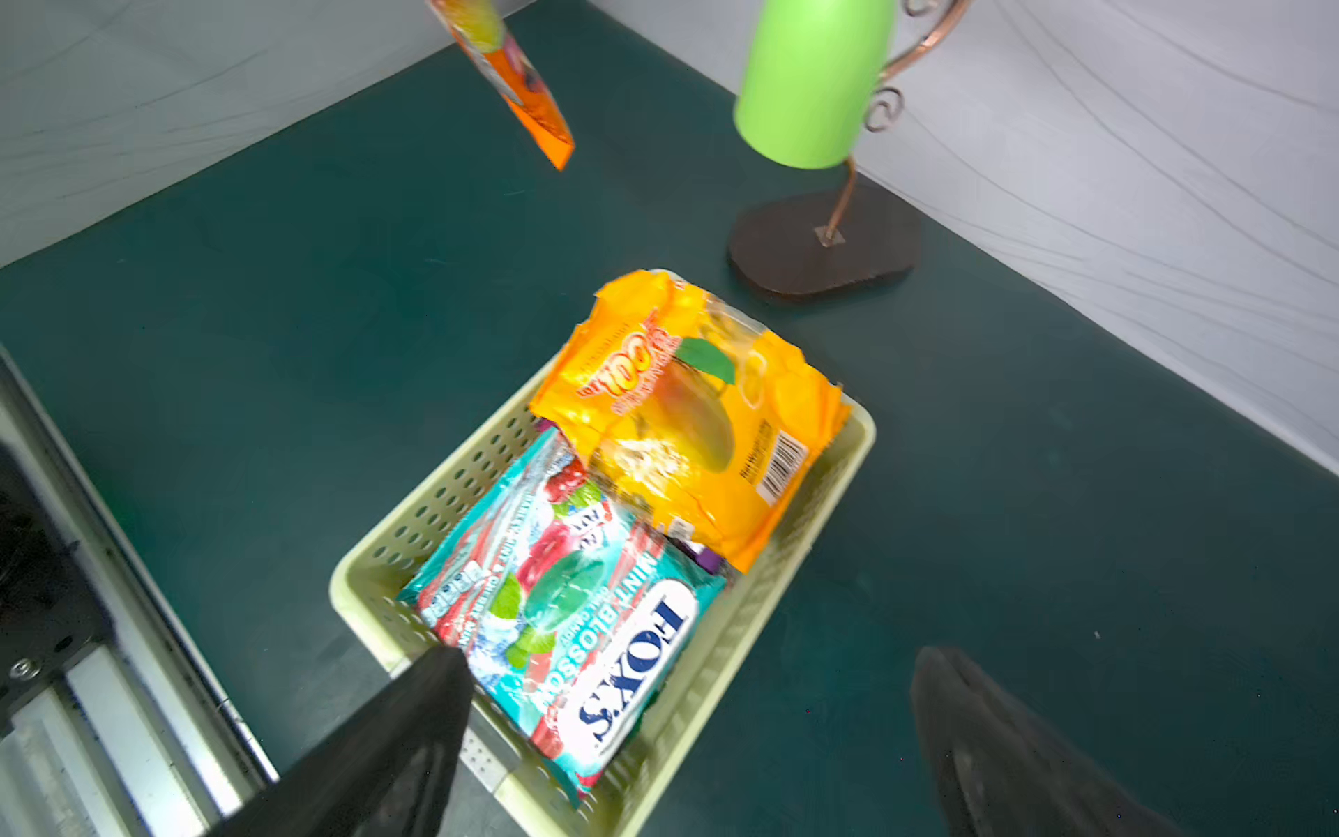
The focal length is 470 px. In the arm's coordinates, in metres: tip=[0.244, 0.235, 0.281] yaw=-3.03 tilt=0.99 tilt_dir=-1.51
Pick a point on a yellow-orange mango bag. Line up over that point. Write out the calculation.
Yellow-orange mango bag: pixel (694, 419)
Going straight down, the gripper lands at: (657, 689)
Gap right in the picture ~ 0.015 m
Gap up in the picture ~ 0.131 m
Picture right, in the arm's axes = (cos(yaw), sin(yaw)) = (cos(-3.03), sin(-3.03)) = (-0.994, -0.111)
Picture up, in the arm's axes = (-sin(yaw), cos(yaw)) = (0.111, -0.994)
Move = gap right * picture right + gap up * picture up = 0.015 * (-0.994, -0.111) + 0.131 * (0.111, -0.994) = (0.000, -0.132) m
Goal = tip + move = (0.244, 0.235) + (0.000, -0.132) = (0.244, 0.103) m
Length of the move = sqrt(0.000**2 + (-0.132)**2) = 0.132 m
Lined up to begin with (within 0.02 m)? 0.132 >= 0.02, so no
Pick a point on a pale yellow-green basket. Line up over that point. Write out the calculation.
Pale yellow-green basket: pixel (346, 586)
Going straight down, the gripper lands at: (657, 689)
Gap right in the picture ~ -0.178 m
Gap up in the picture ~ 0.044 m
Picture right, in the arm's axes = (cos(yaw), sin(yaw)) = (cos(-3.03), sin(-3.03)) = (-0.994, -0.111)
Picture up, in the arm's axes = (-sin(yaw), cos(yaw)) = (0.111, -0.994)
Move = gap right * picture right + gap up * picture up = -0.178 * (-0.994, -0.111) + 0.044 * (0.111, -0.994) = (0.182, -0.024) m
Goal = tip + move = (0.244, 0.235) + (0.182, -0.024) = (0.426, 0.211) m
Length of the move = sqrt(0.182**2 + (-0.024)**2) = 0.184 m
Lined up to begin with (within 0.02 m)? 0.184 >= 0.02, so no
